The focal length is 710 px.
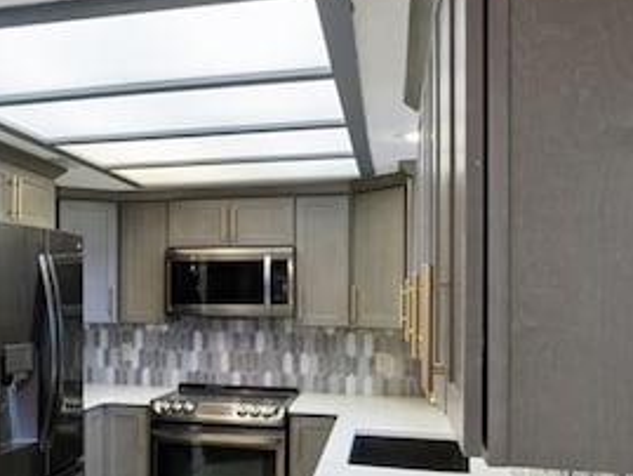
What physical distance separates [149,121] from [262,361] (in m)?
2.40

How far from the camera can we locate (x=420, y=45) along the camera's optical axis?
6.21 ft

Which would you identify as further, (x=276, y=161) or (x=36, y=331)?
(x=276, y=161)

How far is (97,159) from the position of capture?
3.16 meters

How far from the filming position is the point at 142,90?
209 cm

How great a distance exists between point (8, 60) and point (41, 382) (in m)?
1.48

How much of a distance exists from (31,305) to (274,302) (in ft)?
5.42

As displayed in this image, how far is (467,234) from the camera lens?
31.3 inches

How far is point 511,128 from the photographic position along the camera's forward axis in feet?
2.62

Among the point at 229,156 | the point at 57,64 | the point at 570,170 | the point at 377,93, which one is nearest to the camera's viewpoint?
the point at 570,170

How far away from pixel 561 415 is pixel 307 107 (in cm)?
178

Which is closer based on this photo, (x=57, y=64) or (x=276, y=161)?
(x=57, y=64)

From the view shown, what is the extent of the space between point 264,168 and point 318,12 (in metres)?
1.91

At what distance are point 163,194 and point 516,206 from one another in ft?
12.0

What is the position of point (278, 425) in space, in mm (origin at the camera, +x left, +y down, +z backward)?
(207, 1012, -3835)

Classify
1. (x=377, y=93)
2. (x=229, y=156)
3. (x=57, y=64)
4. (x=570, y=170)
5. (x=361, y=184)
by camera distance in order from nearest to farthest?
(x=570, y=170) → (x=57, y=64) → (x=377, y=93) → (x=229, y=156) → (x=361, y=184)

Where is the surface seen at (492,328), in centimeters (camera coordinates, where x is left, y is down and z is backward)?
(-17, 10, -78)

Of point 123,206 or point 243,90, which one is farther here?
point 123,206

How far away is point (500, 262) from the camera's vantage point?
0.78 meters

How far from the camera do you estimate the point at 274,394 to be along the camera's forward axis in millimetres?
4389

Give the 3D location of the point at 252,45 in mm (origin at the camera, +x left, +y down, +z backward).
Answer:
(172, -479, -1874)

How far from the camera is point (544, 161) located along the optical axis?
2.62 ft

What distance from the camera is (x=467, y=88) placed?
0.81 metres
